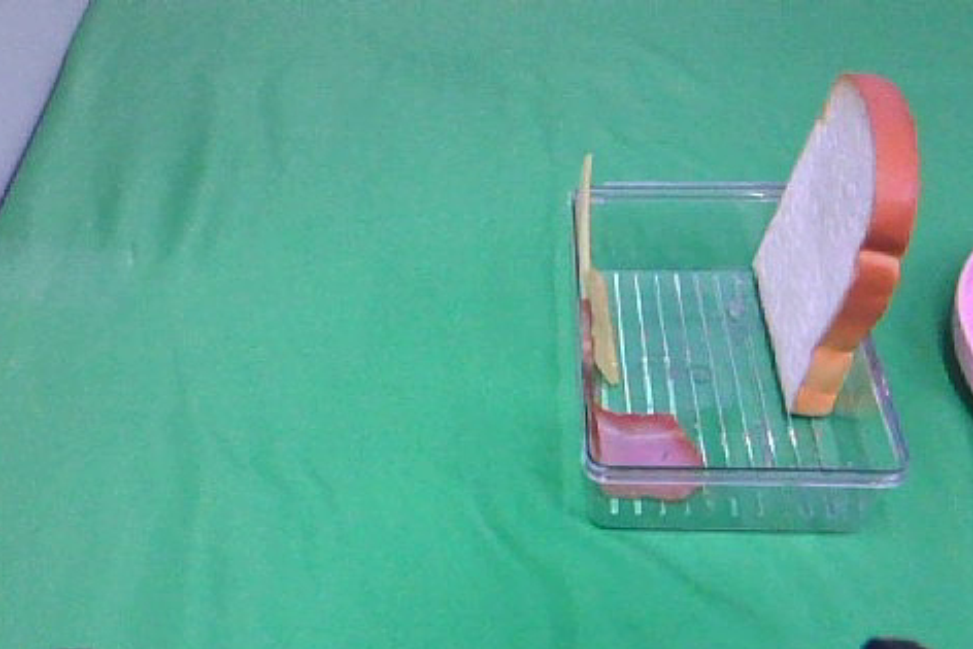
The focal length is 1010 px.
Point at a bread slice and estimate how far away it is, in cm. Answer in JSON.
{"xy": [835, 242], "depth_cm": 45.1}
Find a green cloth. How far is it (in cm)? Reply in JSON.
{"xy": [236, 441], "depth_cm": 49.1}
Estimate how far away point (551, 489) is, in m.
0.472
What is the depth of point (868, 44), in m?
0.713
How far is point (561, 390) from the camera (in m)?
0.512
